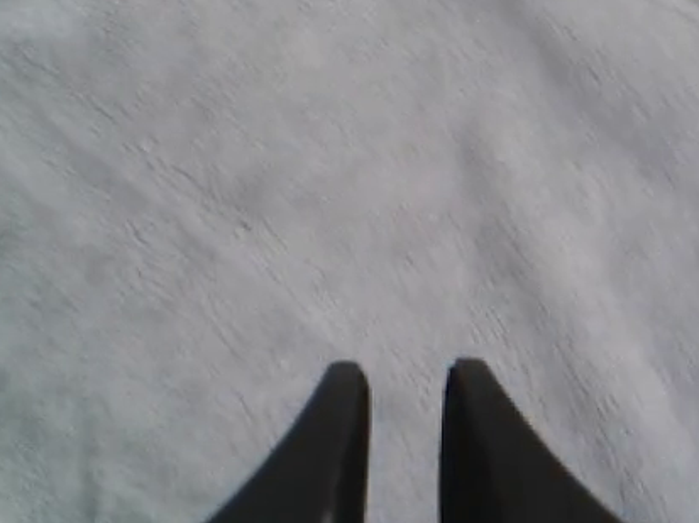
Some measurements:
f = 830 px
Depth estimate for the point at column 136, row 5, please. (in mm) 255 millimetres
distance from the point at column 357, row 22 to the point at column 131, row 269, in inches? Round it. 4 inches
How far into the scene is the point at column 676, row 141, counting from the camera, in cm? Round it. 21 centimetres
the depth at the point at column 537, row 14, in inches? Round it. 9 inches
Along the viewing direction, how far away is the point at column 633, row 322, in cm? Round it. 21 centimetres
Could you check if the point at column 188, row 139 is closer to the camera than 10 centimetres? no
